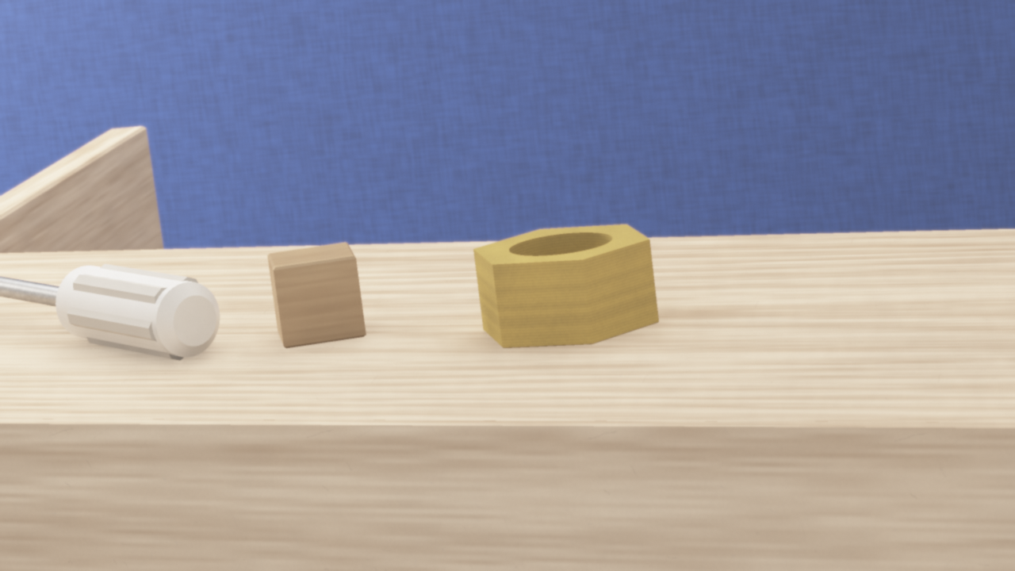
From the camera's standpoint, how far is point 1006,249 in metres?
0.803

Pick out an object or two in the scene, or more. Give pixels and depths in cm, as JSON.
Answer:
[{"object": "screwdriver", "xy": [128, 308], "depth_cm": 79.4}, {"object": "cube", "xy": [316, 295], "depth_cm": 78.9}]

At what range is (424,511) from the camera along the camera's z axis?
705mm

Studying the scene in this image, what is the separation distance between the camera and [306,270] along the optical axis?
2.582 ft

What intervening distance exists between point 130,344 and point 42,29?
2.568 ft

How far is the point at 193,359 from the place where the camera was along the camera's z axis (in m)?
0.791

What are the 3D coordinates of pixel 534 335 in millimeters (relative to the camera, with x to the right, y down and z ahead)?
(6, 12, 759)

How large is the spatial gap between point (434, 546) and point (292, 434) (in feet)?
0.134

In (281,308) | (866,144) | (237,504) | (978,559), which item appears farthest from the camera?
(866,144)

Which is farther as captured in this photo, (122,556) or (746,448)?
(122,556)

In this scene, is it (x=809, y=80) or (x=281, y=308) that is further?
(x=809, y=80)

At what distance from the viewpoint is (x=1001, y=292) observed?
758mm

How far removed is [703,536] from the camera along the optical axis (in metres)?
0.676

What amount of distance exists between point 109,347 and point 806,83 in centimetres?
69.1

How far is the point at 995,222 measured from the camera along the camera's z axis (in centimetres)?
144.7

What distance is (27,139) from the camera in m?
1.577

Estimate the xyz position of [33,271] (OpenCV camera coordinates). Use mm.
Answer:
(-136, -4, 931)

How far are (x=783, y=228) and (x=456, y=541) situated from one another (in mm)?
790
